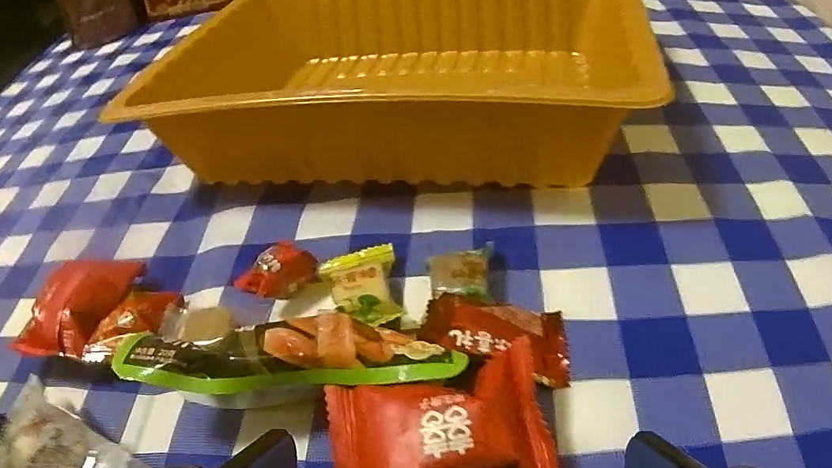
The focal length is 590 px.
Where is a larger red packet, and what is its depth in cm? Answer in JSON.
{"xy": [393, 436], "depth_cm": 16.3}
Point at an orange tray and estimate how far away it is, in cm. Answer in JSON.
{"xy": [463, 69], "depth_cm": 37.3}
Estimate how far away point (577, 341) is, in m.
0.211
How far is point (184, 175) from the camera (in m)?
0.321
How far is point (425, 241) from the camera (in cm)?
25.6
